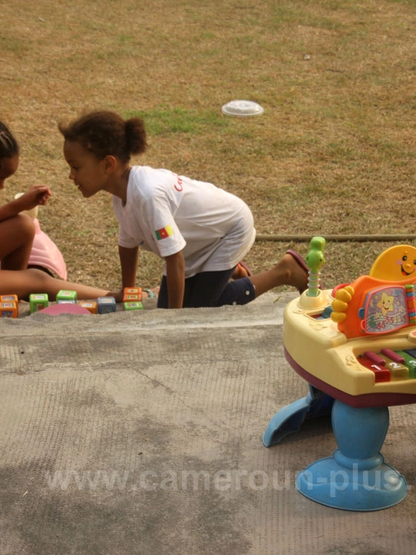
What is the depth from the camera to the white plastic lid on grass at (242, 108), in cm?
770.7
